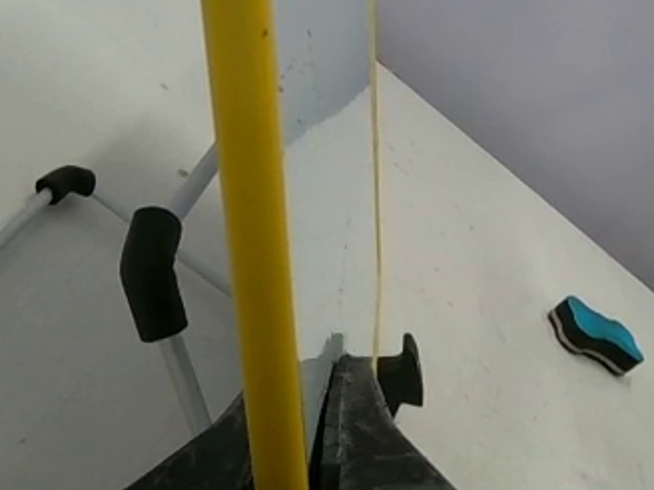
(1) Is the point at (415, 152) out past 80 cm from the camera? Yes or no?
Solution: No
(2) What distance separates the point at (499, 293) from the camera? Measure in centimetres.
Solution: 51.0
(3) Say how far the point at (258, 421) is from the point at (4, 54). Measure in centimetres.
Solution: 30.1
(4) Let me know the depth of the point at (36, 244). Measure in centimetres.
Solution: 27.0
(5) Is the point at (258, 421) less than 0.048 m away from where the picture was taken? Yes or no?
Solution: No
